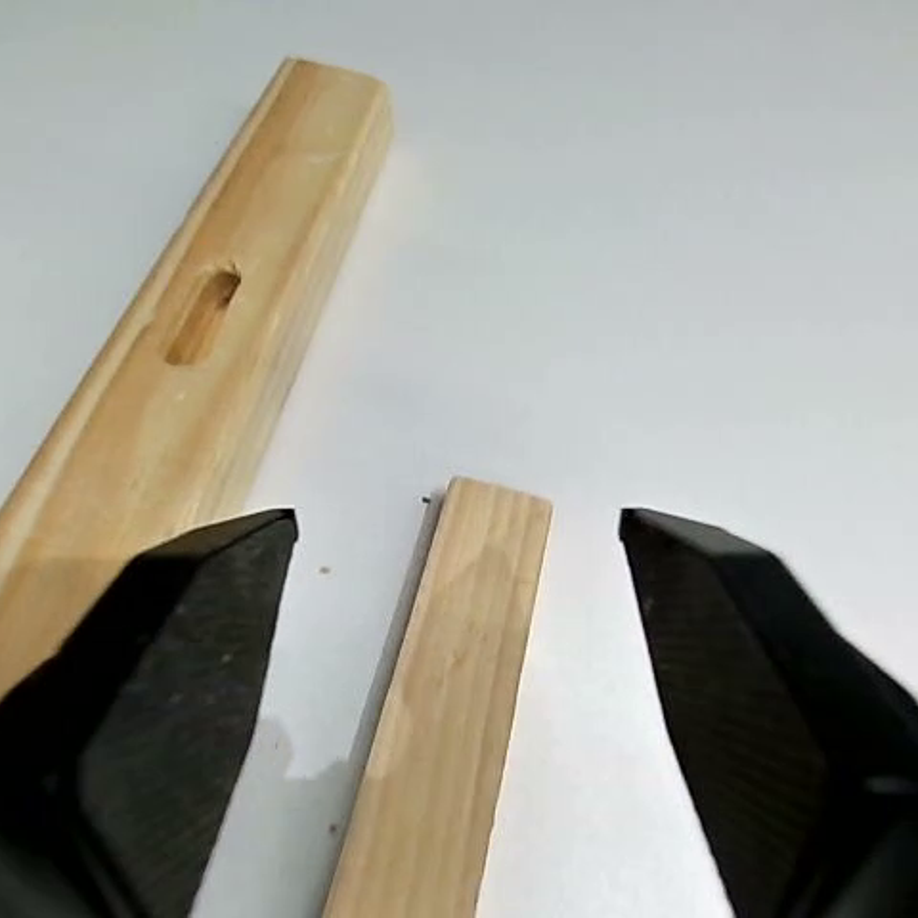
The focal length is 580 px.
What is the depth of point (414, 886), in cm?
9.9
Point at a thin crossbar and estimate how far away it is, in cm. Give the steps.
Location: (446, 727)
Opposite edges: (384, 694), (510, 727)
Apparent size = √((510 - 384)² + (727 - 694)²) = 130 px
Real size ≈ 2.5 cm
Distance from the camera = focal length × real size / apparent size = 580 × 2.5 / 130 = 11.2 cm
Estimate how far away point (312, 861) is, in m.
0.108
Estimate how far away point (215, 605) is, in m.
0.074
